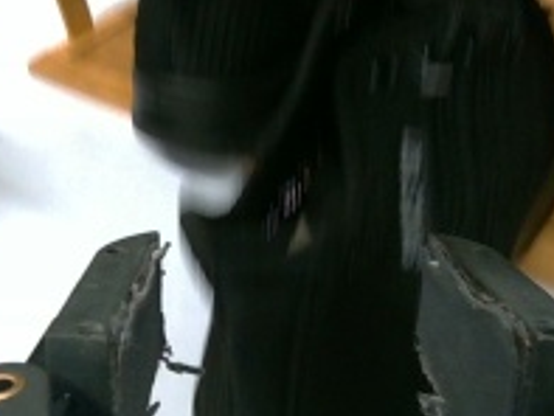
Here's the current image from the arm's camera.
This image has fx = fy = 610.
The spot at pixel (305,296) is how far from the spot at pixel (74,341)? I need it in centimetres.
It's about 8.7 centimetres.
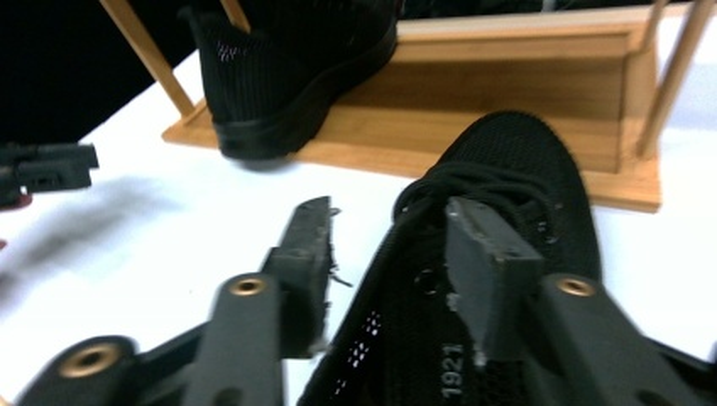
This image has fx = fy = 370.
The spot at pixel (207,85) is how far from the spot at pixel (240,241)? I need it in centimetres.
It's about 12.6 centimetres.
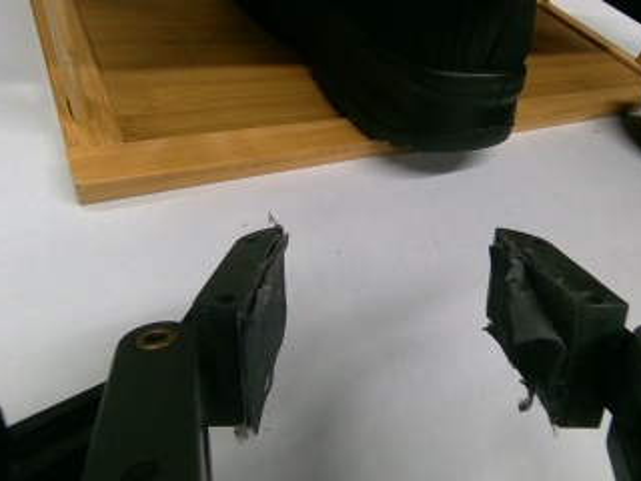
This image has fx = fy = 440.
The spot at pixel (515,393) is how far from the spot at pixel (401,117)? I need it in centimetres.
It's about 12.1 centimetres.
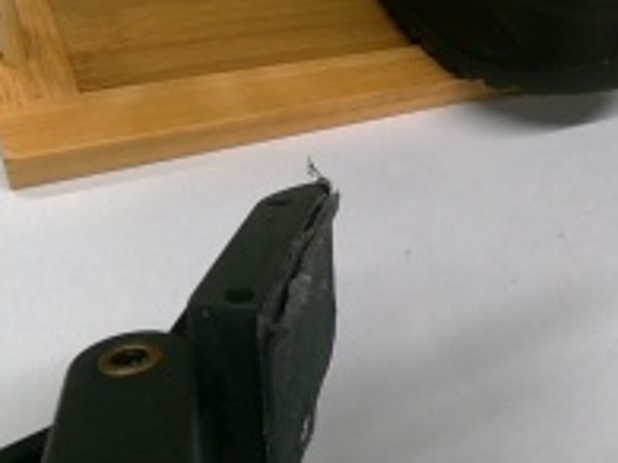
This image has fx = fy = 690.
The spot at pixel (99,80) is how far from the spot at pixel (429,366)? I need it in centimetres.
It's about 11.8 centimetres.
